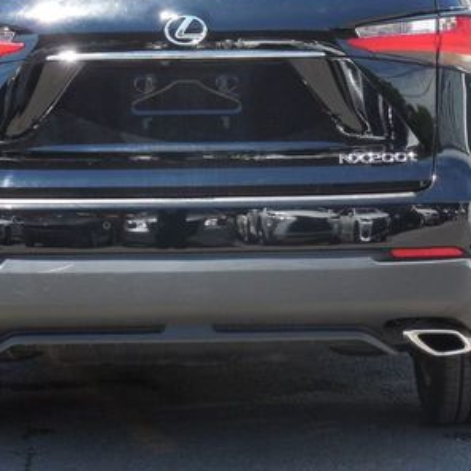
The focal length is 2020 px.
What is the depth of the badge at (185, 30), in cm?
469.0
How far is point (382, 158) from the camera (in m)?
4.666
